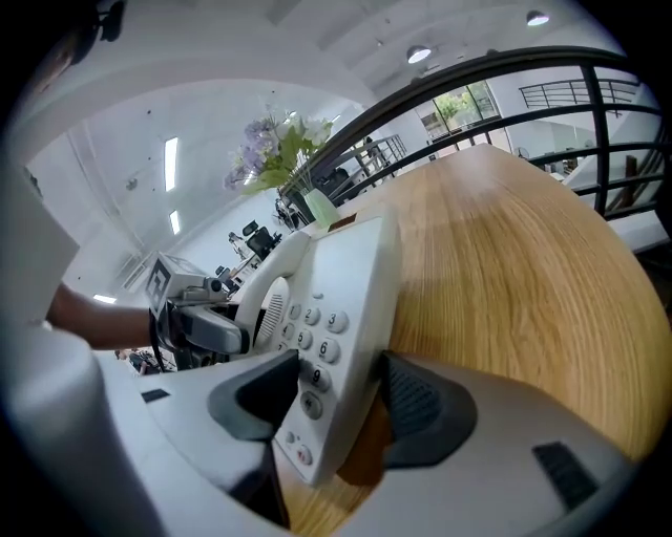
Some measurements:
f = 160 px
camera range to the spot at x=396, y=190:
39.7 centimeters
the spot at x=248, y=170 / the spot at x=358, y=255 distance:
32.1 centimeters
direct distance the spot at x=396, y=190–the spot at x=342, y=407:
47.1 centimeters
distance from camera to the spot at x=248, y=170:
26.5 centimeters
